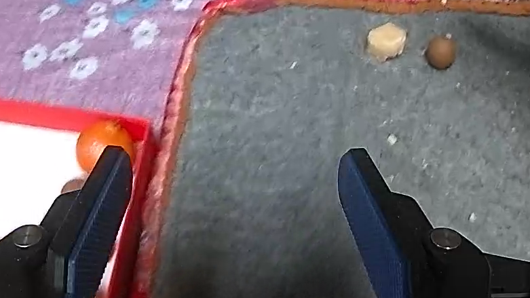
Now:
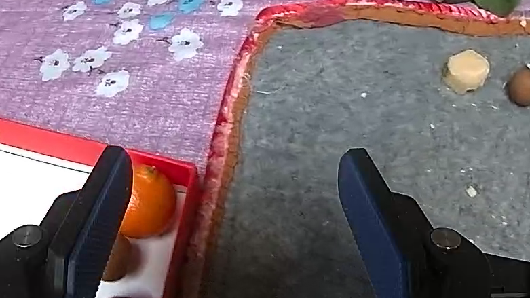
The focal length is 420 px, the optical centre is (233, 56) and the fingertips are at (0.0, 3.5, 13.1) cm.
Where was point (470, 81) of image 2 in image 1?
[389, 50]
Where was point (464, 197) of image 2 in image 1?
[385, 143]
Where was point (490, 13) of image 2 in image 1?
out of view
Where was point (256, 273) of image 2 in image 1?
[204, 210]
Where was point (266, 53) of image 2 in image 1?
[210, 35]
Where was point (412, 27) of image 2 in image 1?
[337, 9]
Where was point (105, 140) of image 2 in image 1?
[79, 112]
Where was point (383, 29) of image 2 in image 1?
[311, 11]
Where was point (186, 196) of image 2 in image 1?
[144, 147]
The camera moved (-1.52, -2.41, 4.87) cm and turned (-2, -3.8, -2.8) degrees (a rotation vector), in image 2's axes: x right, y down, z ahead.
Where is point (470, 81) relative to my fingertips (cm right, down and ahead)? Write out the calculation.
In image 1: (389, 50)
Lens distortion: too large to triangulate
Estimated depth ≈ 22.1 cm
Right of the camera ≈ 14.1 cm
Down from the camera ≈ 1.5 cm
From the fingertips = (right, down, depth) - fingertips = (14.1, 1.5, 22.1) - (0.0, 3.5, 13.1) = (14.1, -2.0, 9.0) cm
Between the fingers? no
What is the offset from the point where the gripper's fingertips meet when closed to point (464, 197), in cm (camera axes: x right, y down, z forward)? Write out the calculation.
In image 1: (385, 143)
Lens distortion: too large to triangulate
Estimated depth ≈ 18.6 cm
Right of the camera ≈ 12.0 cm
Down from the camera ≈ 7.3 cm
From the fingertips = (right, down, depth) - fingertips = (12.0, 7.3, 18.6) - (0.0, 3.5, 13.1) = (12.0, 3.8, 5.5) cm
Between the fingers? no
